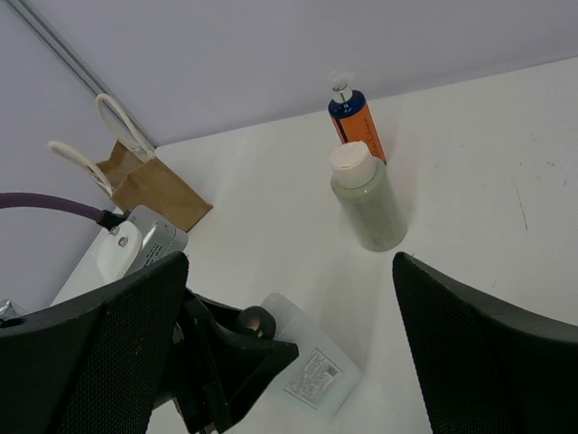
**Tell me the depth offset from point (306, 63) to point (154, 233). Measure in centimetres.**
-52.7

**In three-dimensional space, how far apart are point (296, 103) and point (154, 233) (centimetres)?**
67.8

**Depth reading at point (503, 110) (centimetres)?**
55.0

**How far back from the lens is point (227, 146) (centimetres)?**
85.5

